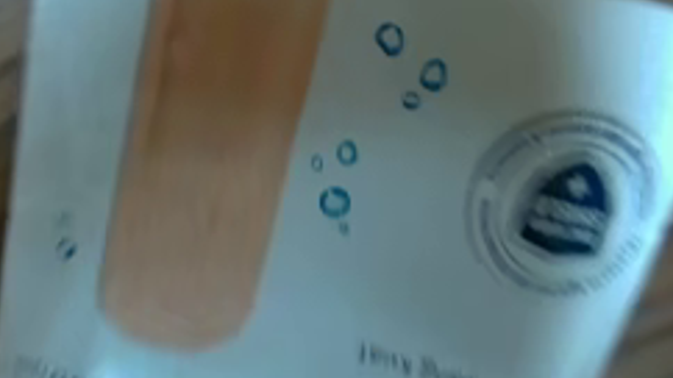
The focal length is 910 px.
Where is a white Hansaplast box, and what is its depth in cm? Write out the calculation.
Pixel: (368, 126)
Endpoints: (5, 247), (607, 356)
Span in the image = sqrt((607 - 5)^2 + (356 - 247)^2) = 612 px
Physical span ≈ 7.5 cm
Distance = focal length * physical span / span in the image = 910 * 7.5 / 612 = 11.2 cm
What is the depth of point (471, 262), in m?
0.108
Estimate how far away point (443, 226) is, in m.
0.107
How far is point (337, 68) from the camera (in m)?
0.101
